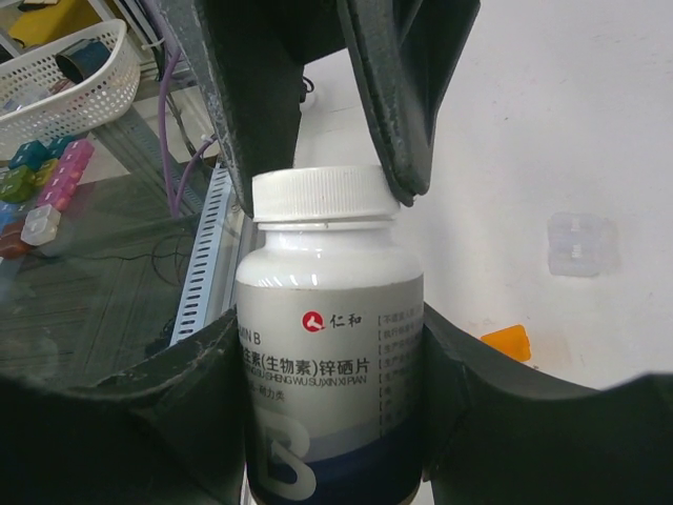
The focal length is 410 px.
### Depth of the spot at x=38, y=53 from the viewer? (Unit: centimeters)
about 75.3 centimeters

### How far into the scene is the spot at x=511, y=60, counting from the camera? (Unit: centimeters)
about 54.8 centimeters

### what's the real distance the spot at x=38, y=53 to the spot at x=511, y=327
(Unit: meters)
about 0.924 meters

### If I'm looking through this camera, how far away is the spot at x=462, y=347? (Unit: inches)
about 3.7 inches

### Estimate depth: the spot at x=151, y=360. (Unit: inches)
about 3.4 inches

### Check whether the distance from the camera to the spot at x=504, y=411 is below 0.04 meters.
no

